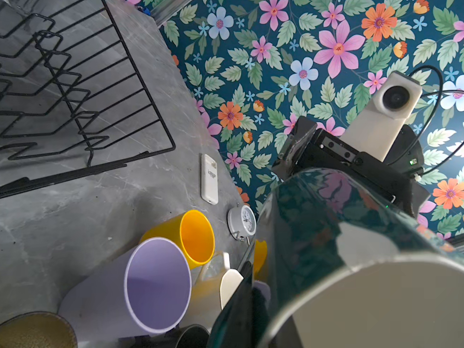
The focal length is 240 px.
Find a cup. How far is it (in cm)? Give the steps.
Position in the image: (188, 230)
Endpoints: (163, 222), (214, 250)
Span in pixels = √((214 - 163)² + (250 - 222)²) = 58 px
Actual span ≈ 9.2 cm
Distance from the camera = focal length × actual span / span in pixels = 240 × 9.2 / 58 = 38.1 cm
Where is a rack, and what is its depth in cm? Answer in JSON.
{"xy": [47, 108], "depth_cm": 34.1}
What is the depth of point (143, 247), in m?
0.256
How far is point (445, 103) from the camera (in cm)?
65.3
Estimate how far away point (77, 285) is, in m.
0.269
